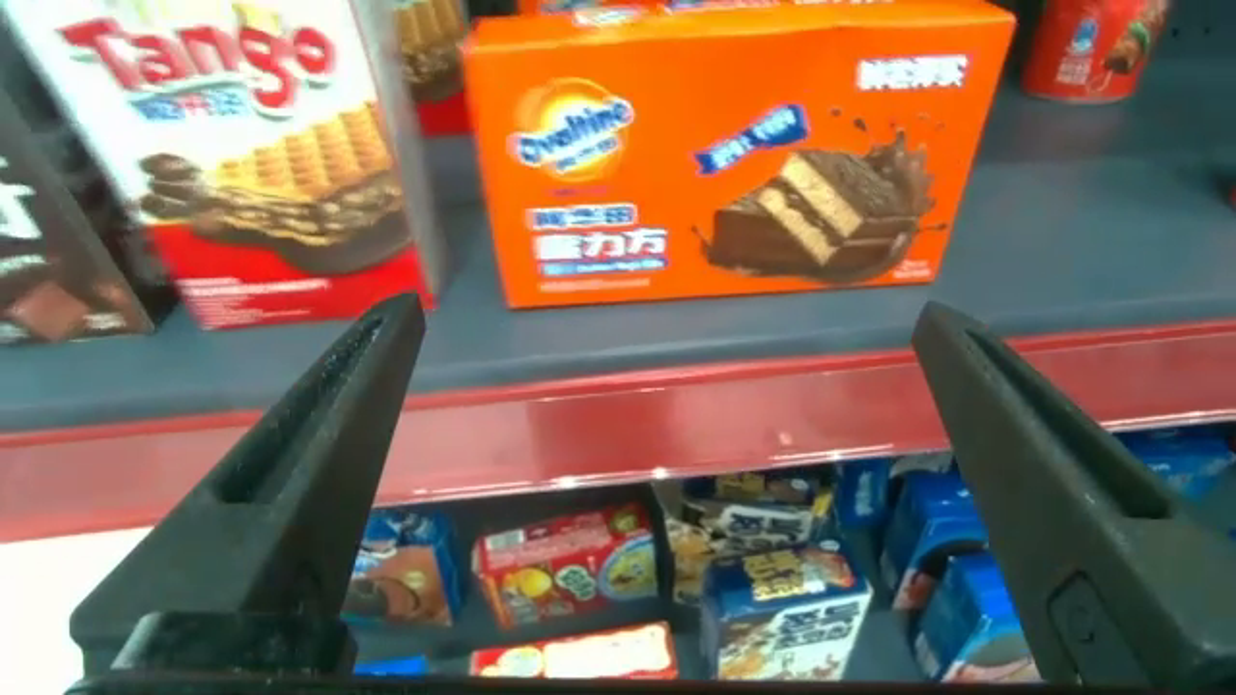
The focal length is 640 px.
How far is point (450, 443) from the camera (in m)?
0.226
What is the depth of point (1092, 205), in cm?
30.9
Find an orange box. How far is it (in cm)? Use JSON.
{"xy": [727, 145], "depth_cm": 21.7}
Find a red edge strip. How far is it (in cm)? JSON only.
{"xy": [727, 416], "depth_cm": 23.0}
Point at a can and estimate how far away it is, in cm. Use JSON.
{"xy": [1095, 35], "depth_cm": 38.7}
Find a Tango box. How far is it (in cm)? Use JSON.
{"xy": [234, 99], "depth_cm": 20.4}
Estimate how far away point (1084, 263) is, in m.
0.269
